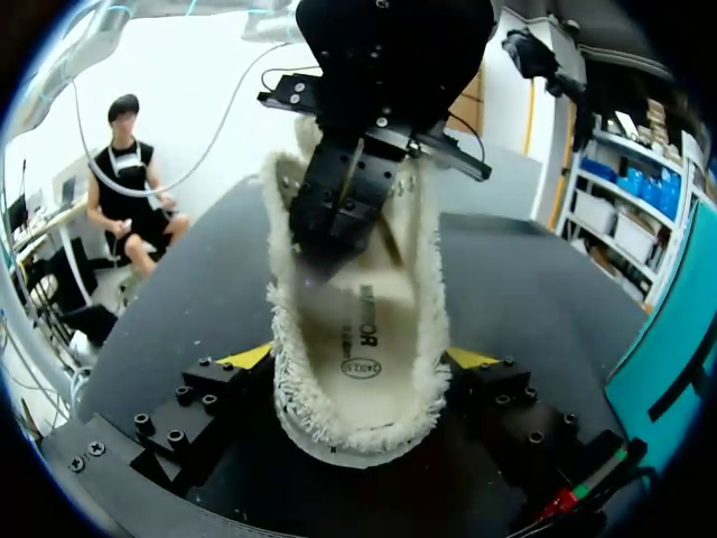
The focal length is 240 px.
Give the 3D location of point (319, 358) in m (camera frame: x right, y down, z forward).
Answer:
(-0.019, 0.044, 0.106)

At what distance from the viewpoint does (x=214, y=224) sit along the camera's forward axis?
282 millimetres

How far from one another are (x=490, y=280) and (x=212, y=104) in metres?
1.70

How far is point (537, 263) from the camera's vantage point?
250mm

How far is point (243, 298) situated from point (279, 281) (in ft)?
0.28

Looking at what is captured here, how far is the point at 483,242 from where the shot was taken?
0.29m

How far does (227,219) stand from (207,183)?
4.613 ft

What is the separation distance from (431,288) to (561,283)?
245mm

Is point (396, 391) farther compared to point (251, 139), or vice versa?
point (251, 139)

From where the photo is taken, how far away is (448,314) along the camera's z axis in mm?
165

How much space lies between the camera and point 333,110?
9.9cm

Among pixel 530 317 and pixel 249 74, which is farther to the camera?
pixel 249 74

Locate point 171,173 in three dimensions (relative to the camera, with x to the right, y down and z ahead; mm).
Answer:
(-1322, -652, 1196)

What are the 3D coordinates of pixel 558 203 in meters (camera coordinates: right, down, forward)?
(1.684, -0.524, 1.429)

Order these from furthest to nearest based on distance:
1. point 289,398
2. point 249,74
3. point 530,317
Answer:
point 249,74
point 530,317
point 289,398

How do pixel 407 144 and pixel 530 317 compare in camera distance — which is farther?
pixel 530 317

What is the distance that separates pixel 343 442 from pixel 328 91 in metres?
0.15

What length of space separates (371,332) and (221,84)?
1.70 m

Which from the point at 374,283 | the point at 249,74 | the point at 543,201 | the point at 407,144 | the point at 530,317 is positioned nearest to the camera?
the point at 407,144

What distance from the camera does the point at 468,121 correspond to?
1.31 meters

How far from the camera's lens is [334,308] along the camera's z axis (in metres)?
0.12

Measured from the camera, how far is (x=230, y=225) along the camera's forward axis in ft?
0.92

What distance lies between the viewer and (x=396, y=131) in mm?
102
